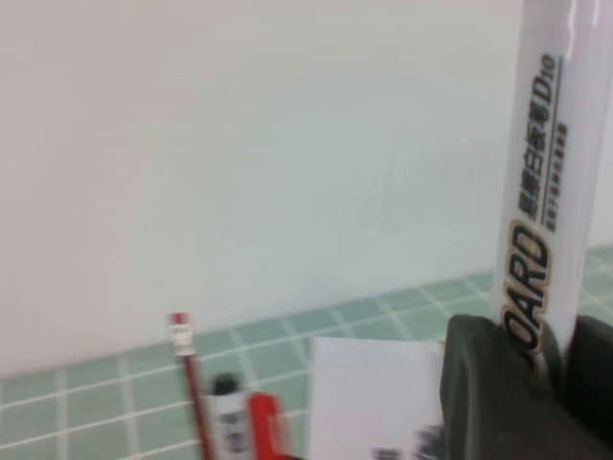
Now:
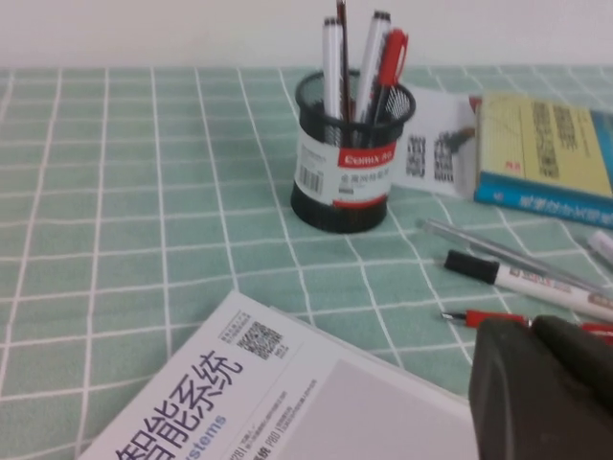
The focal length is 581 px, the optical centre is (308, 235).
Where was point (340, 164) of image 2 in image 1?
out of view
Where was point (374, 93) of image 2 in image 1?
out of view
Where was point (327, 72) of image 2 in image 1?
out of view
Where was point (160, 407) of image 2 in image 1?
out of view
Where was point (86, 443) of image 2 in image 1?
out of view
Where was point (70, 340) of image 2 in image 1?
out of view
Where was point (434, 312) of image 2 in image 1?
out of view
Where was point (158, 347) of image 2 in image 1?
out of view
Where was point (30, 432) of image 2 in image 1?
out of view
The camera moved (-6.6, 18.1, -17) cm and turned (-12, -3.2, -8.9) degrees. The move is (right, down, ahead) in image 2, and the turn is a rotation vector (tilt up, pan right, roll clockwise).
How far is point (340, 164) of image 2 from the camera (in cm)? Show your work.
Same point in image 1: out of view, so can't triangulate
Depth ≈ 45.9 cm
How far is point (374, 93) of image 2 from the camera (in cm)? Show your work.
Same point in image 1: out of view, so can't triangulate
Depth ≈ 45.1 cm
